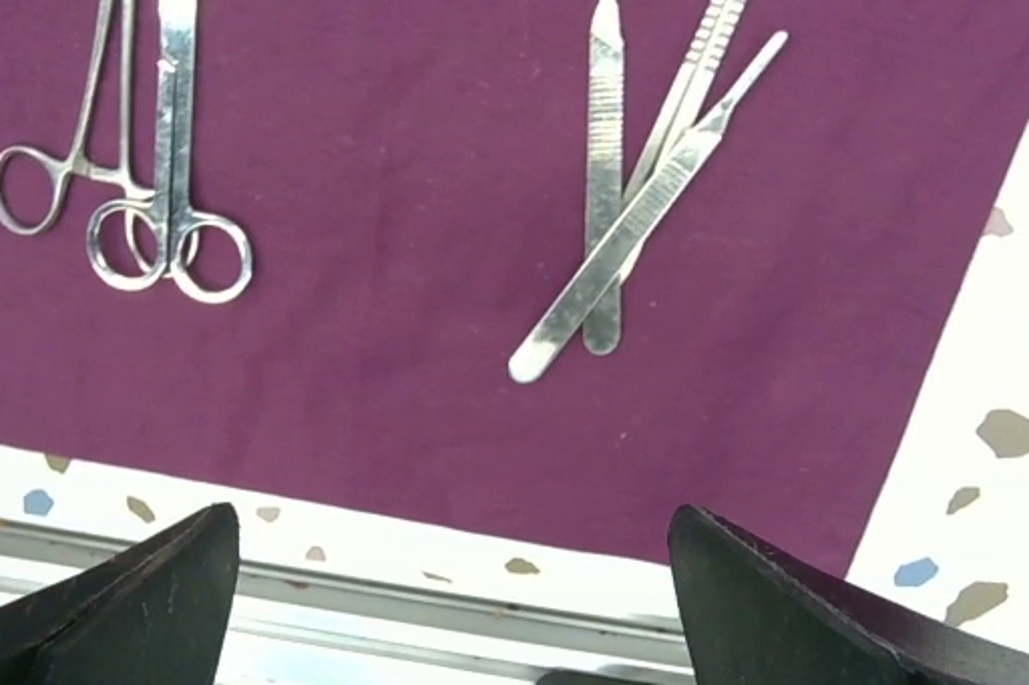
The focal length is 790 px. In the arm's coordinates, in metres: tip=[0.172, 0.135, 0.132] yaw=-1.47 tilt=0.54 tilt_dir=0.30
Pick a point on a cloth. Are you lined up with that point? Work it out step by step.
Cloth: at (392, 107)
Spot straight below the gripper: (498, 359)
Gap right in the picture ≈ -0.033 m
Gap up in the picture ≈ 0.078 m
Picture right, in the arm's axes = (cos(yaw), sin(yaw)) = (cos(-1.47), sin(-1.47)) = (0.101, -0.995)
Picture up, in the arm's axes = (-sin(yaw), cos(yaw)) = (0.995, 0.101)
Move = gap right * picture right + gap up * picture up = -0.033 * (0.101, -0.995) + 0.078 * (0.995, 0.101) = (0.074, 0.041) m
New position = tip + move = (0.172, 0.135) + (0.074, 0.041) = (0.246, 0.176) m
Length of the move = sqrt(0.074^2 + 0.041^2) = 0.085 m
Lined up (within 0.02 m)? 0.085 >= 0.02, so no
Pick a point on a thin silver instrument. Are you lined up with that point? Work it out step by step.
Thin silver instrument: at (696, 145)
Spot straight below the gripper: (498, 359)
Gap right in the picture ≈ 0.057 m
Gap up in the picture ≈ 0.067 m
Picture right, in the arm's axes = (cos(yaw), sin(yaw)) = (cos(-1.47), sin(-1.47)) = (0.101, -0.995)
Picture up, in the arm's axes = (-sin(yaw), cos(yaw)) = (0.995, 0.101)
Move = gap right * picture right + gap up * picture up = 0.057 * (0.101, -0.995) + 0.067 * (0.995, 0.101) = (0.072, -0.050) m
New position = tip + move = (0.172, 0.135) + (0.072, -0.050) = (0.244, 0.085) m
Length of the move = sqrt(0.072^2 + (-0.050)^2) = 0.088 m
Lined up (within 0.02 m)? 0.088 >= 0.02, so no
